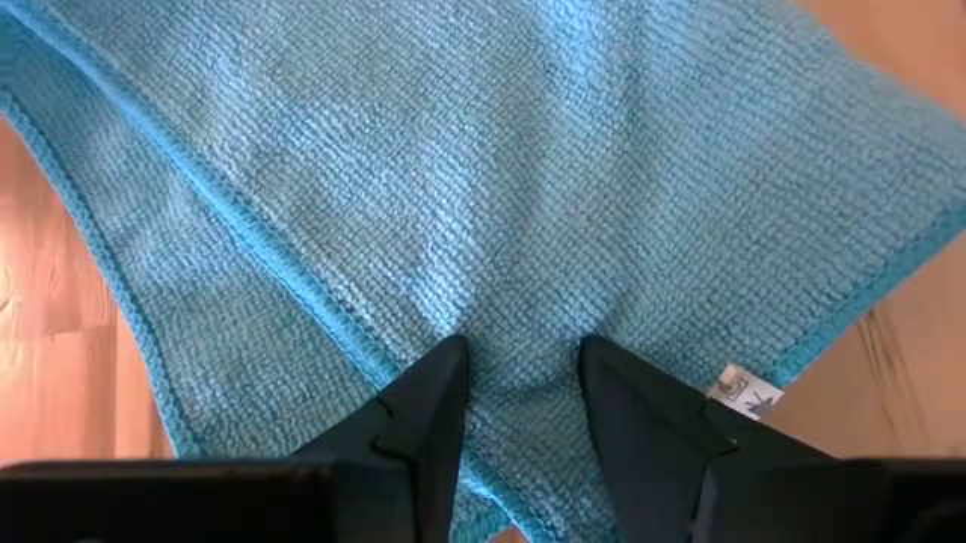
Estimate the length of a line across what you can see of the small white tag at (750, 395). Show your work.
Real size ~ 1.1 cm
Edge pixels: (719, 379), (772, 406)
Size in the image = sqrt((772 - 719)**2 + (406 - 379)**2) = 59 px
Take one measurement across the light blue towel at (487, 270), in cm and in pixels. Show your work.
Real size ~ 17.4 cm
Edge pixels: (104, 270), (910, 270)
Size in the image = 910 - 104 = 806 px
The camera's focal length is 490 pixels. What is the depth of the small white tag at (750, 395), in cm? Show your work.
Distance from the camera = focal length * real size / size in the image = 490 * 1.1 / 59 = 9.1 cm
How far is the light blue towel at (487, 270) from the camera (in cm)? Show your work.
Distance from the camera = focal length * real size / size in the image = 490 * 17.4 / 806 = 10.6 cm
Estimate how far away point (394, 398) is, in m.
0.073
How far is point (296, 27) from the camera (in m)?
0.125
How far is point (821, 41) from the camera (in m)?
0.102
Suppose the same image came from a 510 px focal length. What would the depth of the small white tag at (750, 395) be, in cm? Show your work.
Distance from the camera = focal length * real size / size in the image = 510 * 1.1 / 59 = 9.5 cm
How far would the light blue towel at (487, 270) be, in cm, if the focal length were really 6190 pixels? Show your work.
Distance from the camera = focal length * real size / size in the image = 6190 * 17.4 / 806 = 133.6 cm
